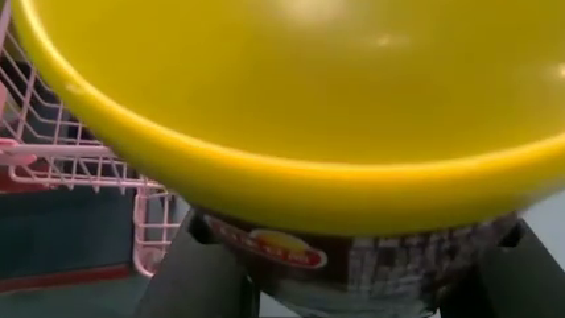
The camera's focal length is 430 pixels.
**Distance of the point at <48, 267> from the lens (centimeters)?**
Measured from the camera, the point at <48, 267> is 91.7 cm away.

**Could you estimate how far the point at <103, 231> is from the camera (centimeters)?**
The camera sees the point at <103, 231> at a depth of 94.6 cm.

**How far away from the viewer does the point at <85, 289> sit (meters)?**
Seen from the camera, the point at <85, 289> lies at a depth of 0.970 m.

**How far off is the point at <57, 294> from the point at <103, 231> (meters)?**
The vector from the point at <103, 231> to the point at <57, 294> has a length of 0.168 m.

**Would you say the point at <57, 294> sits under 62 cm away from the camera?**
nope

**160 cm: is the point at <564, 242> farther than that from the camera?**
nope

